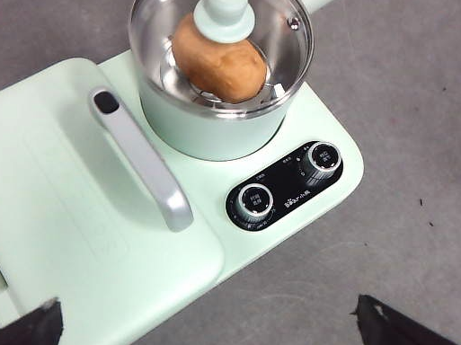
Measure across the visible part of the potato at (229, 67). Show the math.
True size ≈ 8.9 cm
Opposite edges: (172, 39), (262, 84)
Apparent size = √((262 − 172)² + (84 − 39)²) = 101 px
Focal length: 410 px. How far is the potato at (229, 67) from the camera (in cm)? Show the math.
Depth = focal length × true size / apparent size = 410 × 8.9 / 101 = 36.1 cm
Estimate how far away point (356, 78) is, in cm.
52.0
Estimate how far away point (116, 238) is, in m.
0.343
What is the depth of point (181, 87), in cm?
37.8
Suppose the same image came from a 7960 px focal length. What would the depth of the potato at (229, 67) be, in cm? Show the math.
Depth = focal length × true size / apparent size = 7960 × 8.9 / 101 = 701.4 cm
